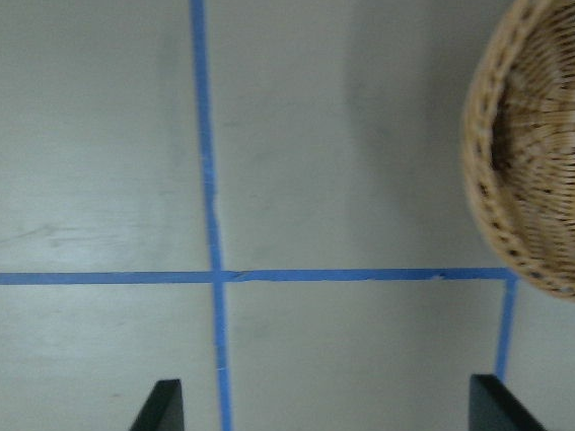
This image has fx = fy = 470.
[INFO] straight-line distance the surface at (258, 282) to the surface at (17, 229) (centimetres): 18.7
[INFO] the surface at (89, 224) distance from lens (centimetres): 35.7
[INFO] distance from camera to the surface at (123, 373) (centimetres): 39.5
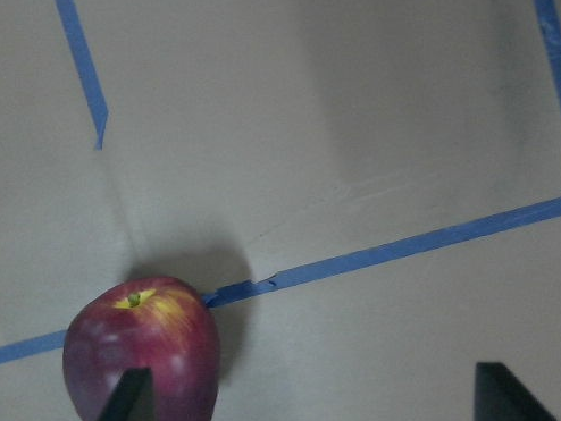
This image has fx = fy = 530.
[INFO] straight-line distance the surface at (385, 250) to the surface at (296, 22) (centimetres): 13.1
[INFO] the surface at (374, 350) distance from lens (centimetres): 30.0
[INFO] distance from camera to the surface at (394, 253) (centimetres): 29.0
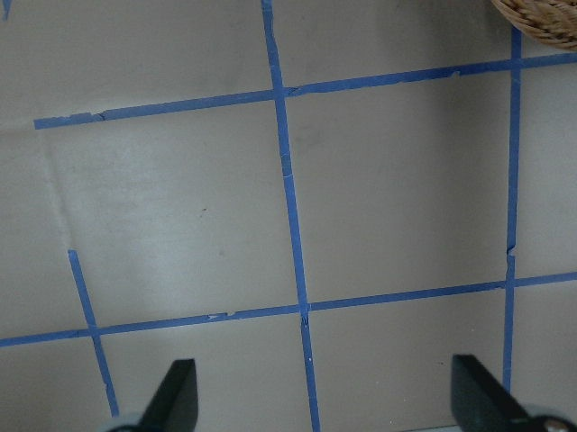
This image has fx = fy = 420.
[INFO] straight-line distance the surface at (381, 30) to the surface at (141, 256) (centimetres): 34.1
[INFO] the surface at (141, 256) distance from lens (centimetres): 46.1
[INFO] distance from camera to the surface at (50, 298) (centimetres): 47.4
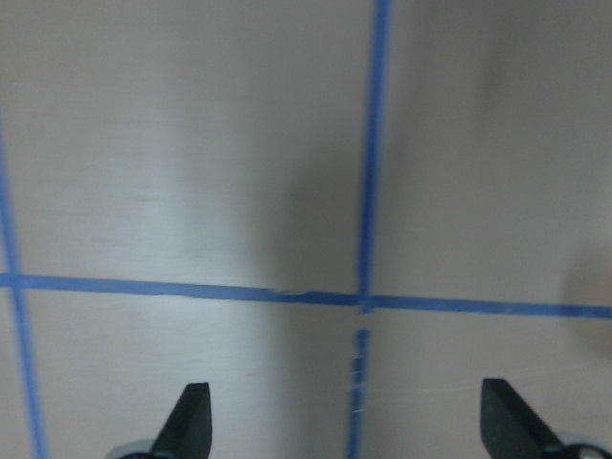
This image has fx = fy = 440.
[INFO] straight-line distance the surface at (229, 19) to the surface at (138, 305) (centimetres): 19.9
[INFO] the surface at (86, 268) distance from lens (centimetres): 30.4
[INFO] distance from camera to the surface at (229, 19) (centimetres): 26.6
